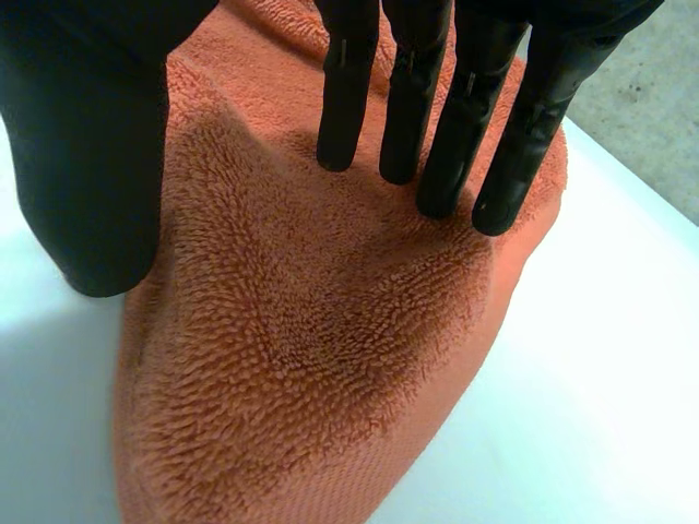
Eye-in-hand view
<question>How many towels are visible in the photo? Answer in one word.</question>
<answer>One</answer>
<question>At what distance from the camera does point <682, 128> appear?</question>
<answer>Roughly 0.541 m.</answer>
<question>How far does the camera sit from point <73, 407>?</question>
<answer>Roughly 0.154 m.</answer>
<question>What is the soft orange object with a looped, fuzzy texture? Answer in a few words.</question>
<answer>An orange terry towel</answer>
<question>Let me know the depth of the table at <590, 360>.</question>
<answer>Roughly 0.296 m.</answer>
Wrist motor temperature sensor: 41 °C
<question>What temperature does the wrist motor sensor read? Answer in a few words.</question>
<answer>41 °C</answer>
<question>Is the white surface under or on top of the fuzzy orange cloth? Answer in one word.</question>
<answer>Under</answer>
